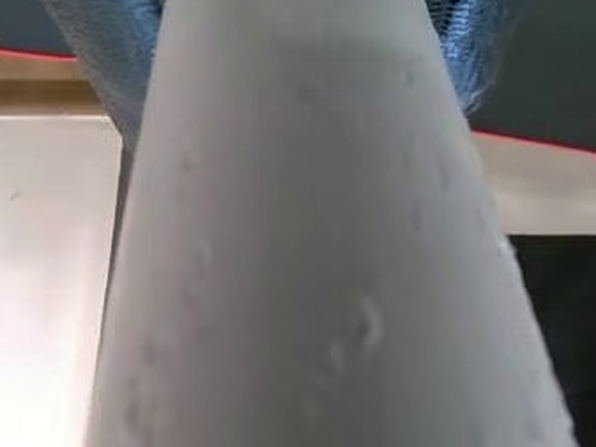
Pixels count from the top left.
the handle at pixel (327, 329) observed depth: 4.3 cm
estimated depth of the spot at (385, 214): 4.8 cm
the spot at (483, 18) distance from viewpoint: 6.5 cm
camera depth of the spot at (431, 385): 4.1 cm
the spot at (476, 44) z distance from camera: 6.7 cm
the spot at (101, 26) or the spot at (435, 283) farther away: the spot at (101, 26)
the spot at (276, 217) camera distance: 4.8 cm
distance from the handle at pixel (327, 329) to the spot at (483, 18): 3.7 cm
